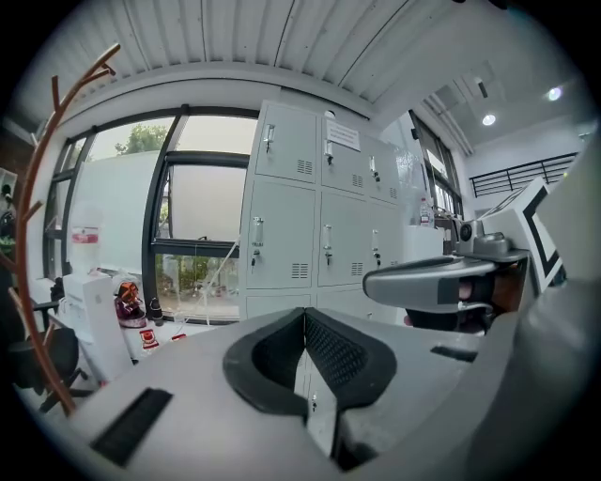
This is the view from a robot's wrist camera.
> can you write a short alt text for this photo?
a fisheye view over a gray gripper with black pads, looking toward metal lockers, big windows and a wooden coat stand.
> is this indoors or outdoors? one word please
indoors
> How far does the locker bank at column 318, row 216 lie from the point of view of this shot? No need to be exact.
Its depth is about 602 millimetres.
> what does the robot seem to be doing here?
it doesn't seem to be handling anything, just facing the room with its gripper empty.
